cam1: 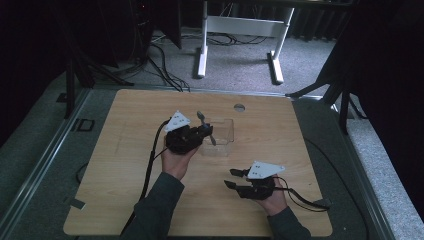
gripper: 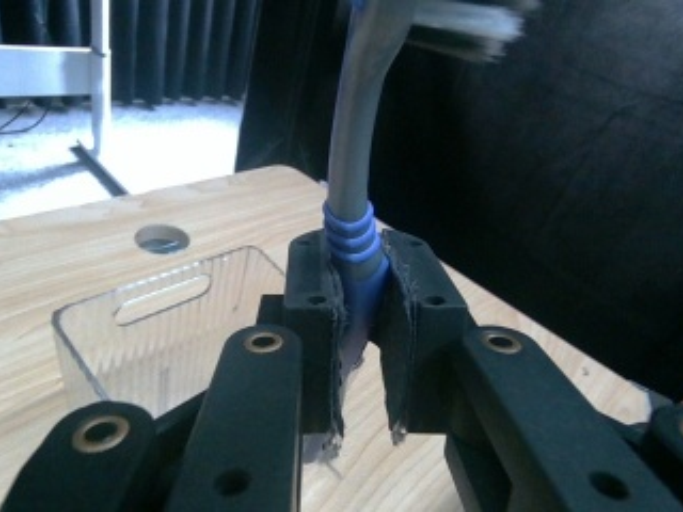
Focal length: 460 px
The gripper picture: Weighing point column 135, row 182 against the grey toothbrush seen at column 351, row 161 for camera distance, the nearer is the grey toothbrush seen at column 351, row 161.
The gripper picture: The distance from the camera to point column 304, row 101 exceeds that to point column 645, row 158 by 0.3 meters.
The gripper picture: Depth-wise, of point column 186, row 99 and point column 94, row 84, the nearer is point column 94, row 84.
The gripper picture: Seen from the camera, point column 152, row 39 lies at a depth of 2.0 meters.
